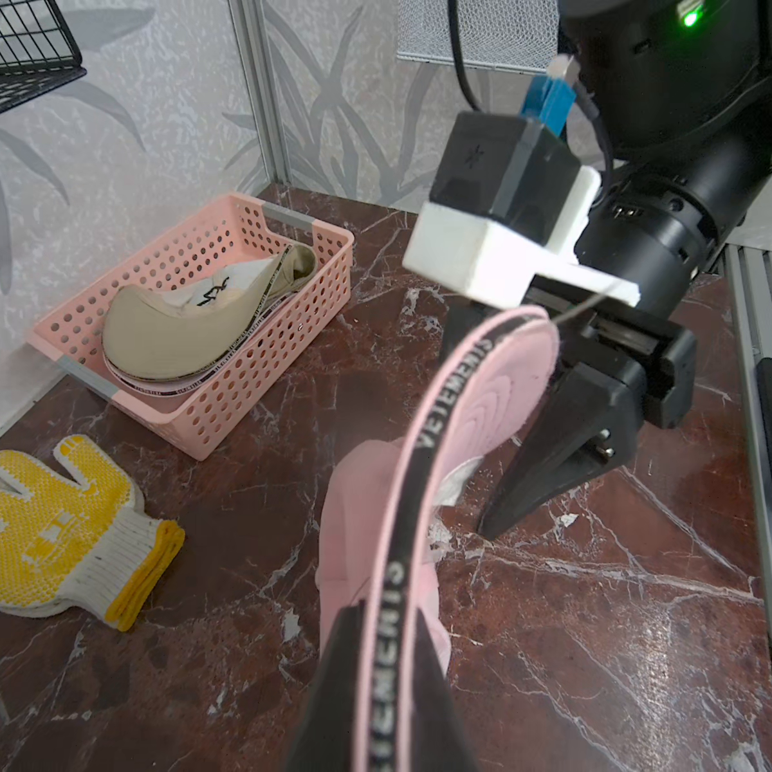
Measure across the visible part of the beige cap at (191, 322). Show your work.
True size ~ 17.9 cm
Endpoints: (103, 348), (292, 293)
Size in pixels = sqrt((292 - 103)**2 + (348 - 293)**2) = 197 px
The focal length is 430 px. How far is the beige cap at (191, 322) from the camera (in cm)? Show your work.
Depth = focal length * true size / size in pixels = 430 * 17.9 / 197 = 39.1 cm
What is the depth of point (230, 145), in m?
0.705
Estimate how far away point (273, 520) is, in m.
0.389
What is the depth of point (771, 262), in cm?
58.5
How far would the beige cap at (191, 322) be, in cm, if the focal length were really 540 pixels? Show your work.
Depth = focal length * true size / size in pixels = 540 * 17.9 / 197 = 49.1 cm
